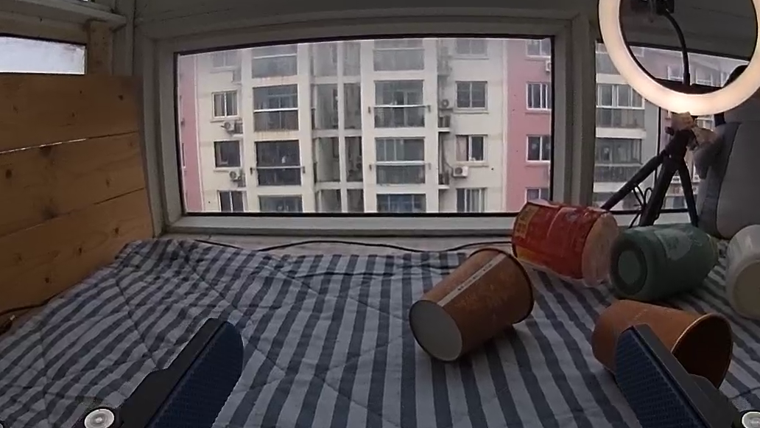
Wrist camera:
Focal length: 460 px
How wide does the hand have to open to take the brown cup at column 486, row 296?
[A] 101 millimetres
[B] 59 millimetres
B
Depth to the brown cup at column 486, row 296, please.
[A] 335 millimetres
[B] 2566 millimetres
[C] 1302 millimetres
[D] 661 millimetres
A
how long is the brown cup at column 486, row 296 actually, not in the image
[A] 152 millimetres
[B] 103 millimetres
B
